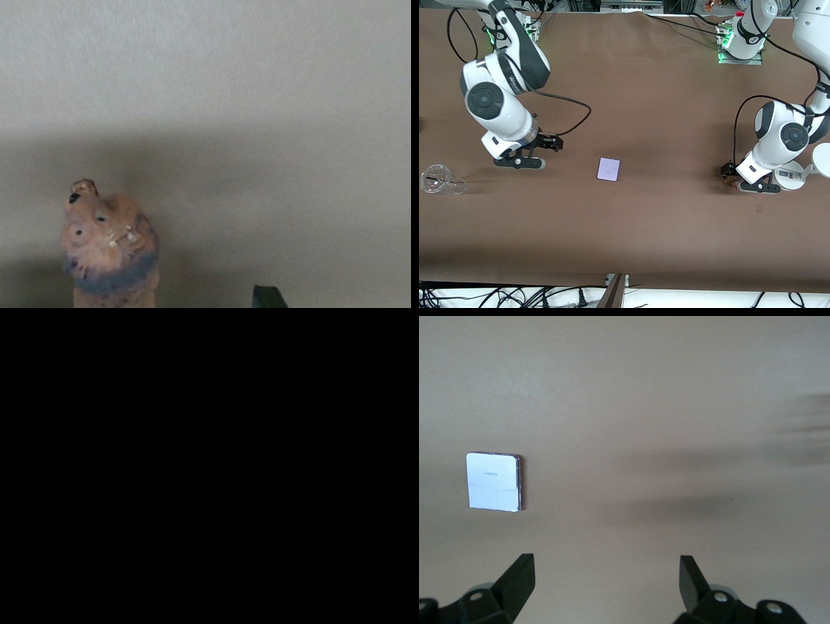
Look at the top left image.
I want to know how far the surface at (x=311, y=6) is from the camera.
0.222 m
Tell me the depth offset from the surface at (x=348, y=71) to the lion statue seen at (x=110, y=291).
-0.066 m
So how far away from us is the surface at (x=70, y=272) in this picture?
0.161 m
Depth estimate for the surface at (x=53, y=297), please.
0.221 m
